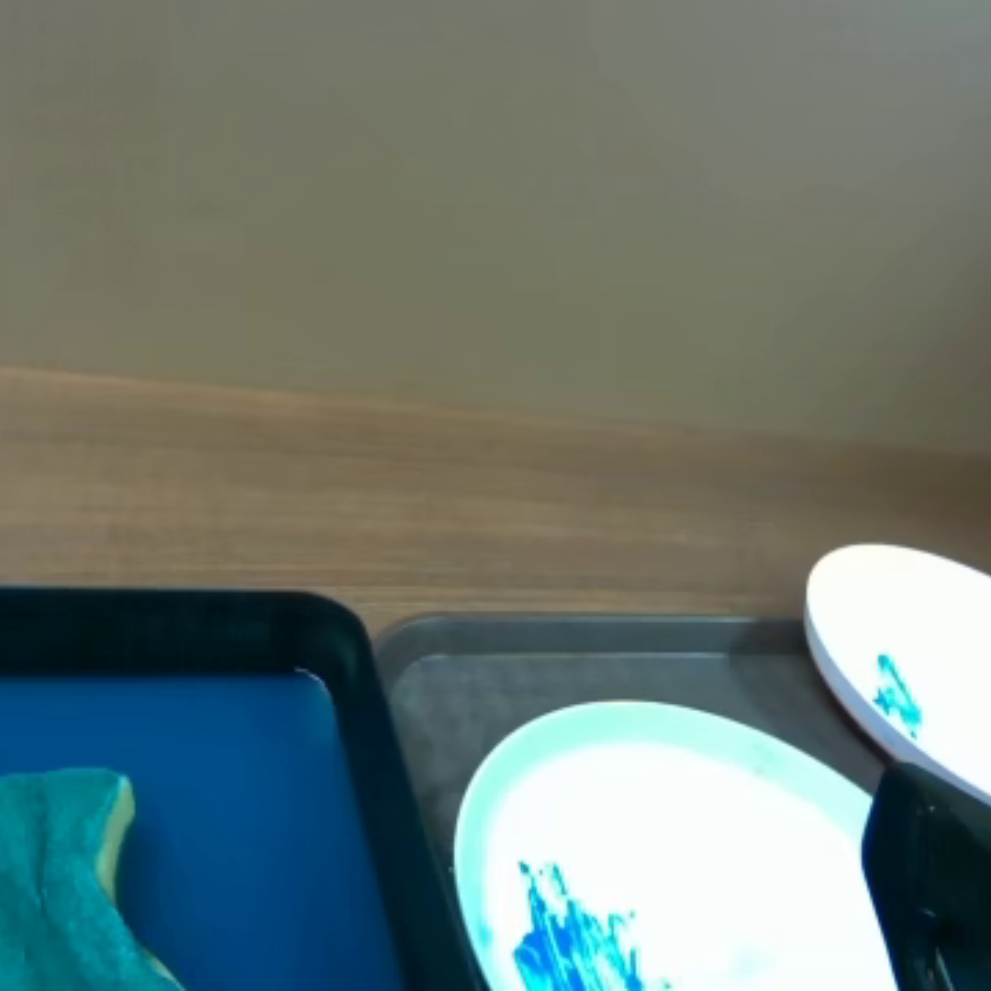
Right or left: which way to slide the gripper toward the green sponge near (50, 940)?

Looks like left.

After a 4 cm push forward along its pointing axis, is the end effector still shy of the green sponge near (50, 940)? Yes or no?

yes

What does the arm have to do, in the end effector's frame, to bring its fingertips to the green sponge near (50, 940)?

Shift 9.4 cm to the left, 12.9 cm down and 8.2 cm forward.

